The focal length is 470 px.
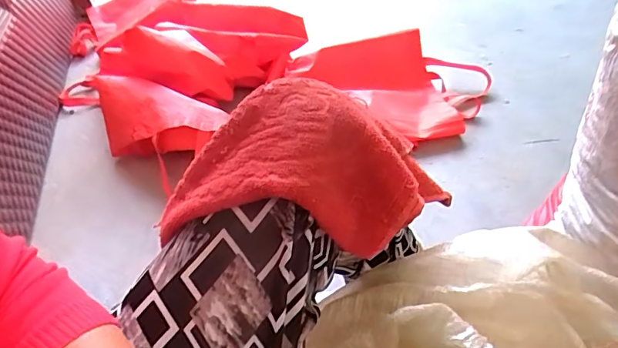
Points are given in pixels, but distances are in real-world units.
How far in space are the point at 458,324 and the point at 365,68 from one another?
91.0 cm

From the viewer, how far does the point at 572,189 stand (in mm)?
715

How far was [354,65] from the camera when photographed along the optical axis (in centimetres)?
126.1

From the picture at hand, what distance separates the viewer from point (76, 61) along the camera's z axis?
4.745 feet

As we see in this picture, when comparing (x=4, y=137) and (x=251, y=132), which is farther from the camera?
(x=4, y=137)

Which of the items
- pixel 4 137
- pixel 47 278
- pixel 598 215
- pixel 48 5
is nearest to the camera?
pixel 47 278

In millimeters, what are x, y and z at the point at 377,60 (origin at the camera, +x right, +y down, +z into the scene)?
(180, -297, 1233)

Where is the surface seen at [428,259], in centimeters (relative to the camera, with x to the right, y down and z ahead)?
(13.4, 9.6, 53.1)

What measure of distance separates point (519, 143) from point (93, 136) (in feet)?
3.285

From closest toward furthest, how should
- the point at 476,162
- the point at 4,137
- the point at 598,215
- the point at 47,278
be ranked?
1. the point at 47,278
2. the point at 598,215
3. the point at 4,137
4. the point at 476,162

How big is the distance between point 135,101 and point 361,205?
76.1 cm

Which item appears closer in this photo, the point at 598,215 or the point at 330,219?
the point at 330,219

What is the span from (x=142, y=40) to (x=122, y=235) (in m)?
0.452

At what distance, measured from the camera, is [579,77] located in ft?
4.120

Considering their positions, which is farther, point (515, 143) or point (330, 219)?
point (515, 143)

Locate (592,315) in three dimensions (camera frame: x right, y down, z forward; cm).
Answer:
(32.4, 16.2, 54.0)

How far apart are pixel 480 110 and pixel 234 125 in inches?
35.57

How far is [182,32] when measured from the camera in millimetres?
1182

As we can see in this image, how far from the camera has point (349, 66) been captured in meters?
1.254

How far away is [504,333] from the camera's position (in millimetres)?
526

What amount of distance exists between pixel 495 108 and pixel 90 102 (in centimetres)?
104.6

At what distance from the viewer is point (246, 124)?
41.8 centimetres

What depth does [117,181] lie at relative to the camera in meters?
1.026
